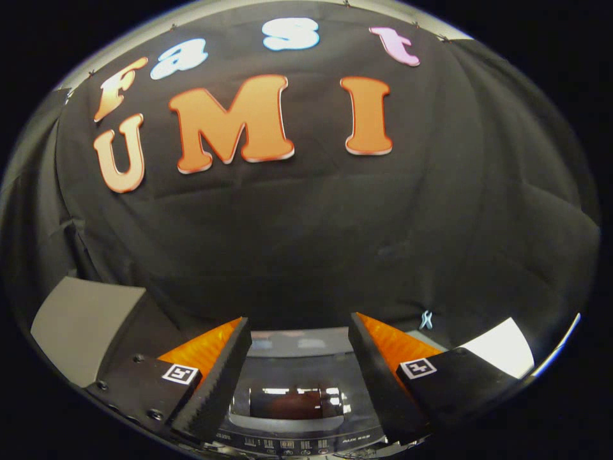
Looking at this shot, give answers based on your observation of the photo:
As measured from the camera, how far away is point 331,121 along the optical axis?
0.547 meters

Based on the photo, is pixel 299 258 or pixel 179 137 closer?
pixel 179 137

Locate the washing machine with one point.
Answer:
(292, 441)

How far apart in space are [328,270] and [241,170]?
514 mm

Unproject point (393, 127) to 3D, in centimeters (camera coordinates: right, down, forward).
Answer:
(29.6, -39.8, 56.6)

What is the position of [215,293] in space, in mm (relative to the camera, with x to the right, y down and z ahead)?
(-384, 309, 773)

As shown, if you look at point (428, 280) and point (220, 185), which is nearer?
point (220, 185)

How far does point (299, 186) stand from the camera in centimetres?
63.7

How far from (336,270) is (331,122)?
0.604 m

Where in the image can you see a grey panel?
(82, 326)

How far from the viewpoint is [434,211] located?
0.711 meters

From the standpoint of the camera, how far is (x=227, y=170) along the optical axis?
588 millimetres

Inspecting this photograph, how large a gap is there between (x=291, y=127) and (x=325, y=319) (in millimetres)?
907

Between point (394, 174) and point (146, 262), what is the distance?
3.530 ft

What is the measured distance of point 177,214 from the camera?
2.049ft

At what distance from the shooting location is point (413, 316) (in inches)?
37.33

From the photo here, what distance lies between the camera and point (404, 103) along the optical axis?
0.523m

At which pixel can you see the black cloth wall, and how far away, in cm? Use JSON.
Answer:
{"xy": [292, 243], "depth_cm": 71.2}

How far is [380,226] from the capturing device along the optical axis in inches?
28.22

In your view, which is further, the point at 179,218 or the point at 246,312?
the point at 246,312
